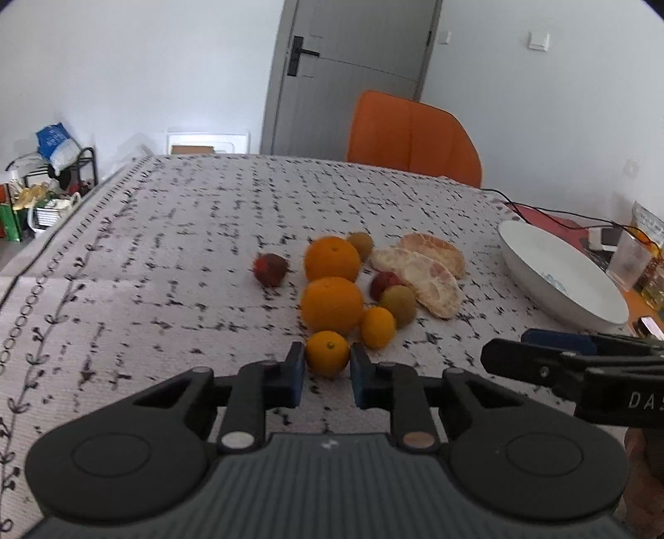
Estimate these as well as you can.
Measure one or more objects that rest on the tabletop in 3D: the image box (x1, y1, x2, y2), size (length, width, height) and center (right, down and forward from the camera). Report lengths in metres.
1. orange: [360, 307, 396, 349]; [0.021, 0.019, 0.019]; [0.028, 0.038, 0.188] m

